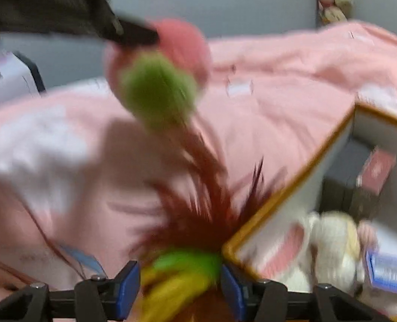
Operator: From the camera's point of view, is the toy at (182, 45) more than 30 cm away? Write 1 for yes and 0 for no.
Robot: 0
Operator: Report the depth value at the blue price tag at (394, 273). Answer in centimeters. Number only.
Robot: 16.9
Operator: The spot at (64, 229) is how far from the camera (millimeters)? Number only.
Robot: 211
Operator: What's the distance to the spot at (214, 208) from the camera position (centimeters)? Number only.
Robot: 22.3
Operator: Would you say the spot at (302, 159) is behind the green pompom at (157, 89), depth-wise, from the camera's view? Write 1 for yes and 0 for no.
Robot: 1
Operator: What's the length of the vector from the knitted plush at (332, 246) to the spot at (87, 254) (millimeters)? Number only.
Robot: 198
